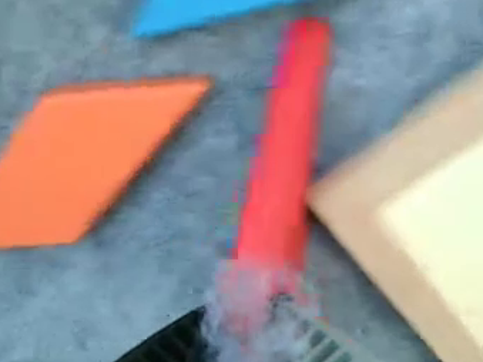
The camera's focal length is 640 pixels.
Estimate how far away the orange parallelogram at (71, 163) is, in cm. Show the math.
Real span ≈ 2.4 cm
Endpoints: (22, 122), (114, 200)
Span in pixels = √((114 - 22)² + (200 - 122)²) = 121 px
Distance = focal length × real span / span in pixels = 640 × 2.4 / 121 = 12.7 cm
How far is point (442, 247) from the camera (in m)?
0.15
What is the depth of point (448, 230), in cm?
15.2
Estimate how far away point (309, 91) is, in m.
0.13
